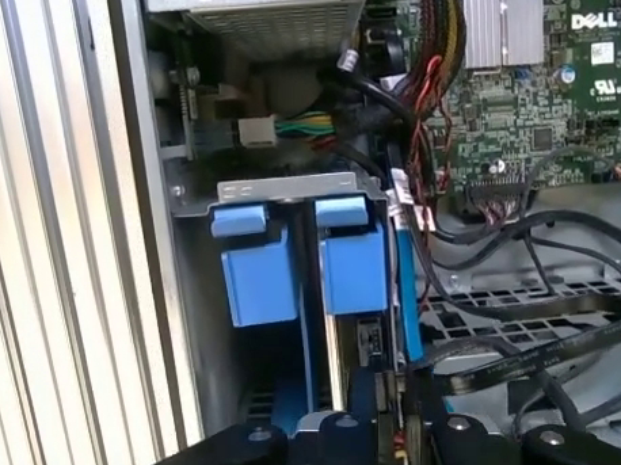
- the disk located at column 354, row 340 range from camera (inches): 7.4
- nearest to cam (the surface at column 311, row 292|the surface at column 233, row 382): surface at column 311, row 292
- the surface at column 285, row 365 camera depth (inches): 11.5
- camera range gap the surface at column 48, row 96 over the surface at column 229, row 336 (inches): 2.8
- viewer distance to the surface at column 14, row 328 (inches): 13.6
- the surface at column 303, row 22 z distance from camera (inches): 7.1
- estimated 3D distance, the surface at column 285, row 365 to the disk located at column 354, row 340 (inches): 4.4
